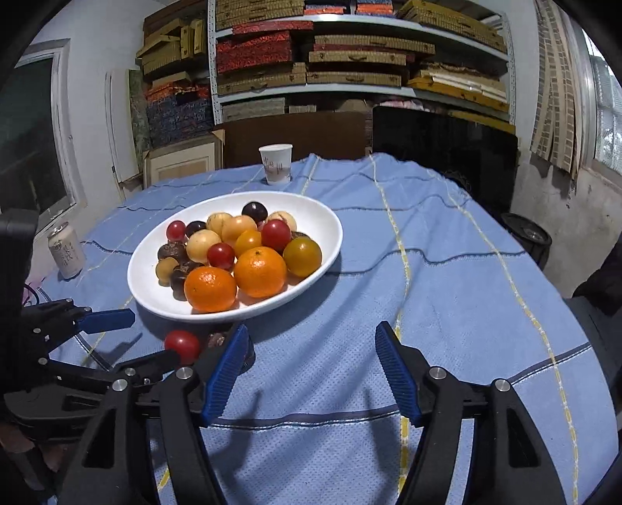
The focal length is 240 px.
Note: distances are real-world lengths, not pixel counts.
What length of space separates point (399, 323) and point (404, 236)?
0.127 metres

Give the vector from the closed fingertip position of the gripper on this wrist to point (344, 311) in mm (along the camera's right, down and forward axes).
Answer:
(26, 4, 73)

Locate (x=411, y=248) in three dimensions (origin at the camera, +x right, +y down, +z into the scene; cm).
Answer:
(10.7, -1.8, 24.5)

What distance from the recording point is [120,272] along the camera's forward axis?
26.8 centimetres

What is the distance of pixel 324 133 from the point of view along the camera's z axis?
3.905 feet

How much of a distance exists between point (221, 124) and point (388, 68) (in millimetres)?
1038

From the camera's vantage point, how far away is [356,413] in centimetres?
13.0

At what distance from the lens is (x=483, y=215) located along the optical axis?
326 mm

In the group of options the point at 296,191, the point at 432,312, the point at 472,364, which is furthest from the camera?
the point at 296,191

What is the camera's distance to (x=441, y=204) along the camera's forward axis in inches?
13.97

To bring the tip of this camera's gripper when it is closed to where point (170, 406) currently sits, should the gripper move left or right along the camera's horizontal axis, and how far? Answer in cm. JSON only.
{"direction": "left", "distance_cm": 4.5}

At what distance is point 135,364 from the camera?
0.108m

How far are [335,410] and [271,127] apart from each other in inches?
55.08

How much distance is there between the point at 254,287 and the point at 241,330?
88 millimetres

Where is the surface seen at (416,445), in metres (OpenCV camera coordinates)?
(0.064, 0.110, 0.105)

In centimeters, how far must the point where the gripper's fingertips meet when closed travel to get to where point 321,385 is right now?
4.9

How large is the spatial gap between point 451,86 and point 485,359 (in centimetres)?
145.8

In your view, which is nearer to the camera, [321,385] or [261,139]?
[321,385]

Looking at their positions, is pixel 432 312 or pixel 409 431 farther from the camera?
pixel 432 312

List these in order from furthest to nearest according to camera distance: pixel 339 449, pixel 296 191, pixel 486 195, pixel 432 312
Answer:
pixel 486 195 → pixel 296 191 → pixel 432 312 → pixel 339 449

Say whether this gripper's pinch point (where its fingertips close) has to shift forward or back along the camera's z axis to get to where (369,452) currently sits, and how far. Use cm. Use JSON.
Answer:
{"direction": "back", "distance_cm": 2.2}

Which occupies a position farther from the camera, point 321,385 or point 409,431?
point 321,385

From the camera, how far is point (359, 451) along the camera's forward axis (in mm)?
109

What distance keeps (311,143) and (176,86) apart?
3.727ft

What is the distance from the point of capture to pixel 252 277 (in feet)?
0.637

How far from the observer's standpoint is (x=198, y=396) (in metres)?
0.065

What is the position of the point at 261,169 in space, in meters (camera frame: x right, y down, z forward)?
(-0.141, -0.265, 0.617)
